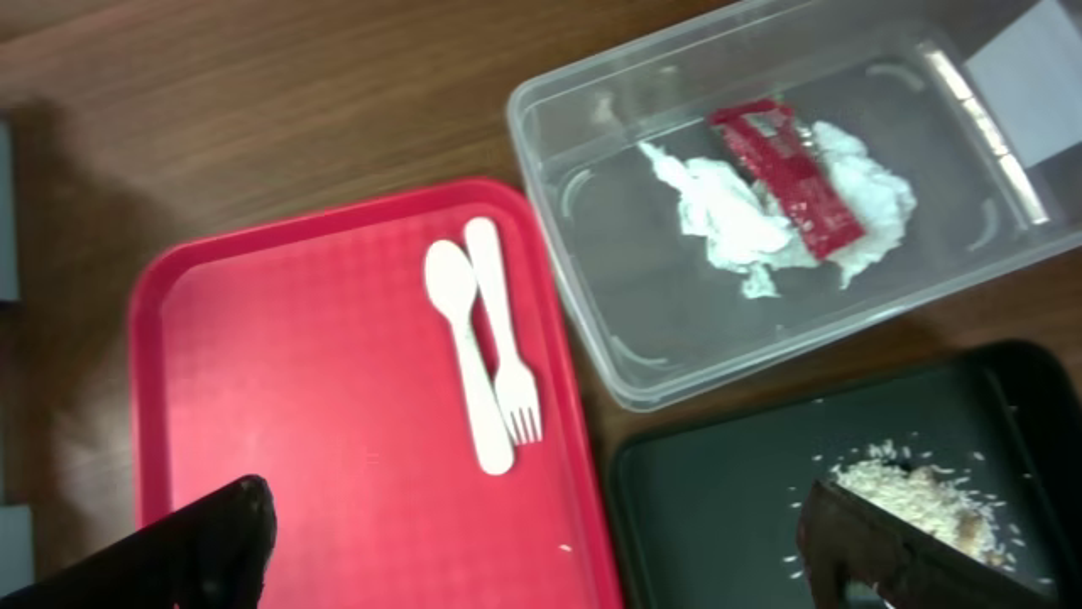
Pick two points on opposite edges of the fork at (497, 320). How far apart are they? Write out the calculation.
True span ≈ 15.7 cm
Opposite edges: (473, 220), (528, 442)
Apparent span = √((528 - 473)² + (442 - 220)²) = 229 px
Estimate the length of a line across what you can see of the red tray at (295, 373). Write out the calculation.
True span ≈ 30.3 cm
Opposite edges: (136, 478), (575, 386)
Apparent span = √((575 - 136)² + (478 - 386)²) = 449 px
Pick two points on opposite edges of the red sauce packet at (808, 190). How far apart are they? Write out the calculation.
True span ≈ 12.0 cm
Opposite edges: (742, 105), (849, 243)
Apparent span = √((849 - 742)² + (243 - 105)²) = 175 px
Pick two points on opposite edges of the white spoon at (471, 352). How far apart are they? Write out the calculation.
True span ≈ 16.2 cm
Opposite edges: (438, 241), (507, 469)
Apparent span = √((507 - 438)² + (469 - 241)²) = 238 px
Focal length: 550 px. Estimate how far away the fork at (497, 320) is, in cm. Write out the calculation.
Distance = focal length × true span / apparent span = 550 × 15.7 / 229 = 37.7 cm
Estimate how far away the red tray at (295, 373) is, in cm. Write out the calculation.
Distance = focal length × true span / apparent span = 550 × 30.3 / 449 = 37.1 cm
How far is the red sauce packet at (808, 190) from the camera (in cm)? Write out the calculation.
Distance = focal length × true span / apparent span = 550 × 12.0 / 175 = 37.7 cm
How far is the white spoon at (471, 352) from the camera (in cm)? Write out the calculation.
Distance = focal length × true span / apparent span = 550 × 16.2 / 238 = 37.4 cm
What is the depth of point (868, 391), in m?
0.349
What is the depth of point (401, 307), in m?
0.386
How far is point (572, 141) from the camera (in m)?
0.388
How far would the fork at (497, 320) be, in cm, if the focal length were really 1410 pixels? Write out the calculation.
Distance = focal length × true span / apparent span = 1410 × 15.7 / 229 = 96.7 cm
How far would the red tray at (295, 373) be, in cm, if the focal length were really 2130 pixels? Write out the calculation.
Distance = focal length × true span / apparent span = 2130 × 30.3 / 449 = 143.7 cm
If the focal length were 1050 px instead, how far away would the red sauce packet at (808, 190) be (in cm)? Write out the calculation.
Distance = focal length × true span / apparent span = 1050 × 12.0 / 175 = 72.0 cm
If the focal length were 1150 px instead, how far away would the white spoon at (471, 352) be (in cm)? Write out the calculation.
Distance = focal length × true span / apparent span = 1150 × 16.2 / 238 = 78.3 cm
